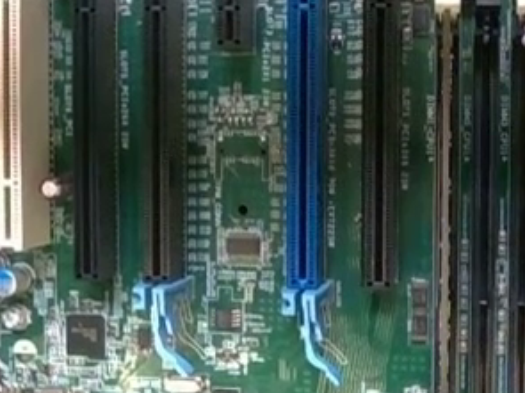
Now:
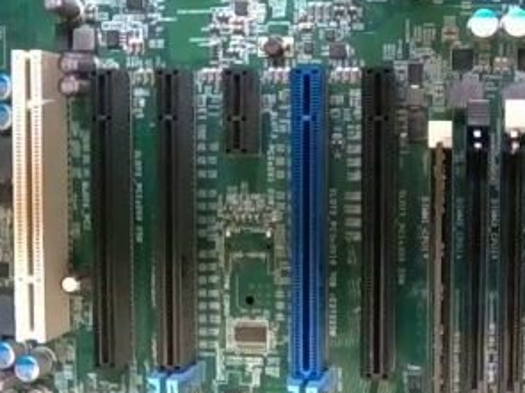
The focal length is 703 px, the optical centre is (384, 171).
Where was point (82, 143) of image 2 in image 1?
[65, 43]
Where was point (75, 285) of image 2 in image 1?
[55, 190]
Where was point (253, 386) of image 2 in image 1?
[246, 302]
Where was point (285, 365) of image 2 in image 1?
[280, 278]
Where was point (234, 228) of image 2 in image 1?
[226, 132]
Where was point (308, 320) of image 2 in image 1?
[305, 226]
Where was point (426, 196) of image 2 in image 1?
[431, 94]
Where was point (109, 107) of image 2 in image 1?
out of view
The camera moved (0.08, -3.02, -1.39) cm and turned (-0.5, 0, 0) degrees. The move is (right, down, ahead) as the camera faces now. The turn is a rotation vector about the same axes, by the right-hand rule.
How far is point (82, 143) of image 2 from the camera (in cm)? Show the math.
Same point in image 1: (65, 43)
Lens distortion: small
With the camera's turn undone = (65, 43) rotated by (0.5, 0, 0) degrees = (64, 37)
Shift in y = 37 − 143 = -106 px
Pixels from centre = 37 − 171 = -134 px
Depth = (focal length × move down − pixels from centre × move ahead) ÷ shift = (703 × (-3.02) − (-134) × (-1.39)) ÷ (-106) = (-2123.06 − 186.26) ÷ (-106) = -2309.32 ÷ (-106) = 21.8 cm
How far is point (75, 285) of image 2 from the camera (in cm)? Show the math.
Same point in image 1: (55, 190)
Lens distortion: small
With the camera's turn undone = (55, 190) rotated by (0.5, 0, 0) degrees = (55, 184)
Shift in y = 184 − 285 = -101 px
Pixels from centre = 184 − 171 = 13 px
Depth = (focal length × move down − pixels from centre × move ahead) ÷ shift = (703 × (-3.02) − 13 × (-1.39)) ÷ (-101) = (-2123.06 − (-18.07)) ÷ (-101) = -2104.99 ÷ (-101) = 20.8 cm
